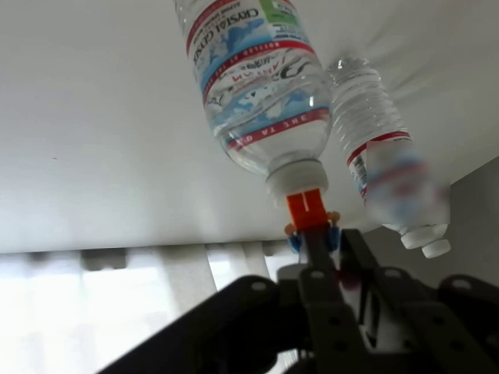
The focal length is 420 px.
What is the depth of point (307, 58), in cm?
19.9
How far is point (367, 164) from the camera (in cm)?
37.6
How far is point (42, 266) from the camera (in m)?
0.624
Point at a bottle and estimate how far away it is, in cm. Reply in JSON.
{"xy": [402, 193], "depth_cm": 35.9}
